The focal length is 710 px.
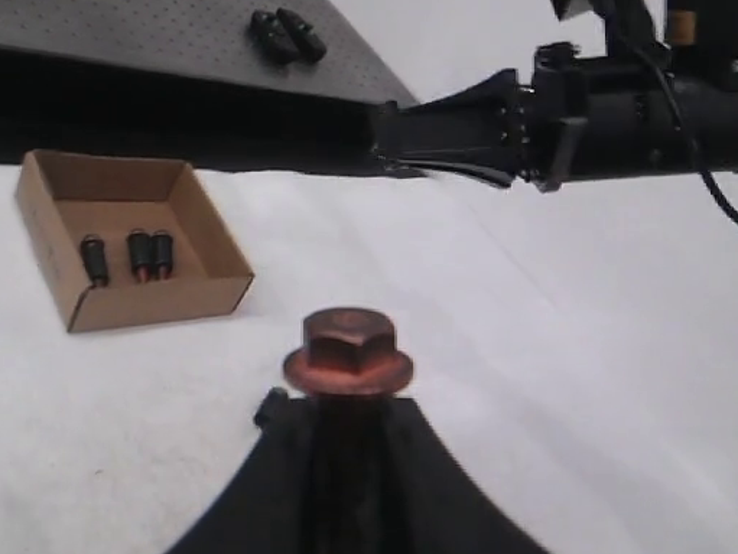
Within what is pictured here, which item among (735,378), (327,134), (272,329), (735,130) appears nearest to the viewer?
(735,130)

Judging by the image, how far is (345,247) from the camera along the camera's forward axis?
80.1cm

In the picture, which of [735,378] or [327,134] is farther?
[327,134]

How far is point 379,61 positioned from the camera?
1.101 meters

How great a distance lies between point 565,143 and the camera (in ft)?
1.258

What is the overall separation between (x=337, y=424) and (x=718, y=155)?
354 mm

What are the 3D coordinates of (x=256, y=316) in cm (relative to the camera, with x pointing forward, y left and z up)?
(64.5, 10.2, -3.6)

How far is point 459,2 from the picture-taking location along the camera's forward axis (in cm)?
99.7

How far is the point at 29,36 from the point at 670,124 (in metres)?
0.584

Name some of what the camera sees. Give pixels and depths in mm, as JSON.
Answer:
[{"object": "copper bolt", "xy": [347, 359], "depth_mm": 107}]

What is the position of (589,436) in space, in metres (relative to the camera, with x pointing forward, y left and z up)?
(0.772, -0.232, -0.168)

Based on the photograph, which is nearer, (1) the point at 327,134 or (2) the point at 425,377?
(2) the point at 425,377

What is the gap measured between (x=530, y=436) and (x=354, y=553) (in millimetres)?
640

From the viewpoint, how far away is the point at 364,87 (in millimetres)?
997

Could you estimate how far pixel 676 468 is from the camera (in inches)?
31.96

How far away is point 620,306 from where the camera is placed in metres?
0.878

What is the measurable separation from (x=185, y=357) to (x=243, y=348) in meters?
0.055

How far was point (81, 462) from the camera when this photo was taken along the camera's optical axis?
0.464 meters
